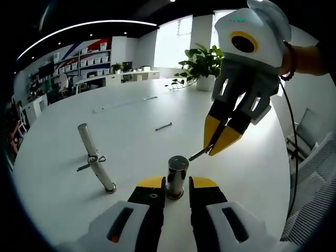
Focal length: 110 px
Tell me the distance between the spot at pixel (x=188, y=33) and the fitted cotter pin near (x=92, y=160).

Close to 3715 millimeters.

How far from the camera would you say the fitted cotter pin near (x=92, y=160) is?

About 88 millimeters.

Please compute the straight-line distance between the spot at pixel (x=213, y=44) and the spot at pixel (x=119, y=87).

Around 2529 millimeters.

Next, the distance between the spot at pixel (x=242, y=107) and the spot at pixel (x=137, y=75).

Close to 3770 millimeters.

